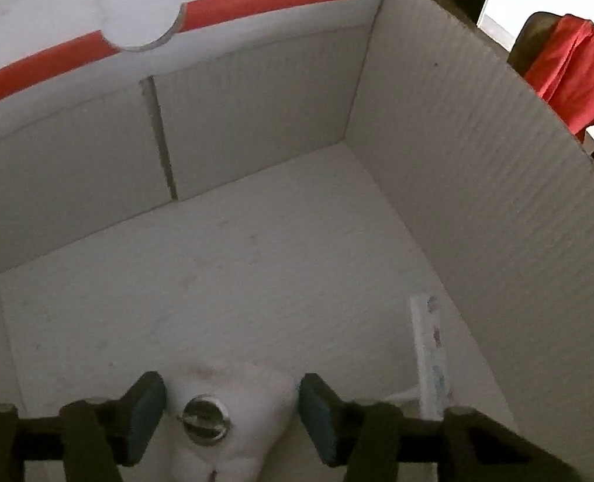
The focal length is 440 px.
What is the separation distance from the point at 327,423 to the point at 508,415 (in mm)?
104

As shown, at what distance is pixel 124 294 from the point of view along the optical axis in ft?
0.561

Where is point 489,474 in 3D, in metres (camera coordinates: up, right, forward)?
(-0.040, 0.036, 0.065)

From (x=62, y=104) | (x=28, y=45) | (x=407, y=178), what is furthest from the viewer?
(x=28, y=45)

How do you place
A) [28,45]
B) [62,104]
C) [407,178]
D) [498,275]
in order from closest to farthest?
1. [62,104]
2. [498,275]
3. [407,178]
4. [28,45]

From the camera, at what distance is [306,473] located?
0.144 meters

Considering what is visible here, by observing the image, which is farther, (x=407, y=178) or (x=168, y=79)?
(x=407, y=178)

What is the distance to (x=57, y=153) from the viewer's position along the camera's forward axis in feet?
0.440

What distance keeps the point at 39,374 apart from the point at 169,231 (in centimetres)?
8.4

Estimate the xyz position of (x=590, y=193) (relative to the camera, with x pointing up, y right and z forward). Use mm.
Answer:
(15, 84, 103)

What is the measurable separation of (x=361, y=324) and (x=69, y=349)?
121mm

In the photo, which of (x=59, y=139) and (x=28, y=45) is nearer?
(x=59, y=139)

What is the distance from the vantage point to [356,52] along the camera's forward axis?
16.4 cm

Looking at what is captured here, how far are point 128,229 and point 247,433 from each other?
0.354ft

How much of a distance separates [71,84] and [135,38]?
6.73 inches

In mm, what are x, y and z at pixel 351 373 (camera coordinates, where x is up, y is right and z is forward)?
(-51, 22, 166)

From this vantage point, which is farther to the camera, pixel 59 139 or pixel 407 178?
pixel 407 178

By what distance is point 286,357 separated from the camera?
0.166m

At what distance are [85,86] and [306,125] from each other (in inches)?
3.93

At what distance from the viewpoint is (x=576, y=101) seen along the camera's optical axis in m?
0.342

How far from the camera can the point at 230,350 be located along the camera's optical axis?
16.5 cm

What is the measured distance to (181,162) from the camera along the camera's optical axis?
172mm

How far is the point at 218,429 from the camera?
0.121m
